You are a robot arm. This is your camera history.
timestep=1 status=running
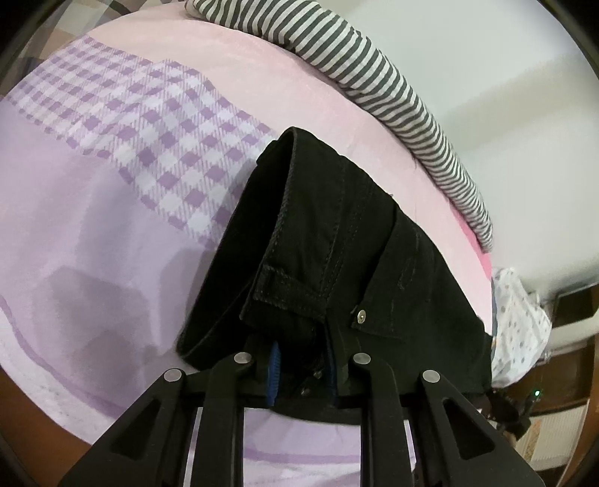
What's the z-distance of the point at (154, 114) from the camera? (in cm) The camera is separated from the point at (154, 114) by 13.3 centimeters.
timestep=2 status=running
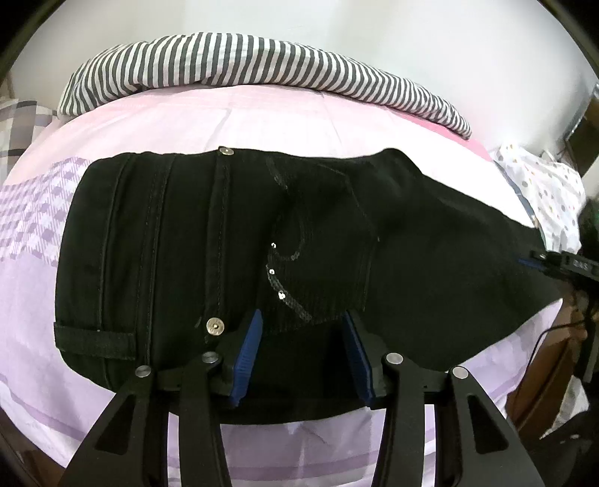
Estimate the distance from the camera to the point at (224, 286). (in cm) The z-distance from the camera to the point at (224, 286) is 11.6 centimeters.
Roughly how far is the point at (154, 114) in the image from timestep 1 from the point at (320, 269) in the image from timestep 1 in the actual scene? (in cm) The distance separating the point at (154, 114) in the image from timestep 1 and the point at (320, 269) in the image from timestep 1 is roughly 17.7 centimeters.
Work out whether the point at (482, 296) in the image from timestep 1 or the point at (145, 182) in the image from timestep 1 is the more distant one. As for the point at (482, 296) in the image from timestep 1 and the point at (145, 182) in the image from timestep 1, the farther away is the point at (482, 296) in the image from timestep 1.
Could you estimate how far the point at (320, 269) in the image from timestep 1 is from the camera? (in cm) The picture puts the point at (320, 269) in the image from timestep 1 at a depth of 10.8 centimeters.
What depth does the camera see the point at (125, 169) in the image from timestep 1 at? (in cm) The z-distance from the camera to the point at (125, 169) in the image from timestep 1 is 11.4 centimeters.
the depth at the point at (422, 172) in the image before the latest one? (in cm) The point at (422, 172) in the image before the latest one has a depth from the camera of 41.3 centimeters.
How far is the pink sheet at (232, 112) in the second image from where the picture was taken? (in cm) The pink sheet at (232, 112) in the second image is at a depth of 25.9 centimeters.
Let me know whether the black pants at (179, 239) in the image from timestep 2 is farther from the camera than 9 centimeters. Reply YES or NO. YES
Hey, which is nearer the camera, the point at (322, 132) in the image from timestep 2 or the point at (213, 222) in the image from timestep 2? Comparing the point at (322, 132) in the image from timestep 2 with the point at (213, 222) in the image from timestep 2, the nearer to the camera is the point at (213, 222) in the image from timestep 2.
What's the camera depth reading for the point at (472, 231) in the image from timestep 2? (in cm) The distance between the camera and the point at (472, 231) in the image from timestep 2 comes out to 23.7 centimeters.
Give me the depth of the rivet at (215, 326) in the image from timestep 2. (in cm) The camera depth at the rivet at (215, 326) in the image from timestep 2 is 10.7 centimeters.
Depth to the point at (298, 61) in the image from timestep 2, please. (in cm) The distance from the camera to the point at (298, 61) in the image from timestep 2 is 29.0 centimeters.
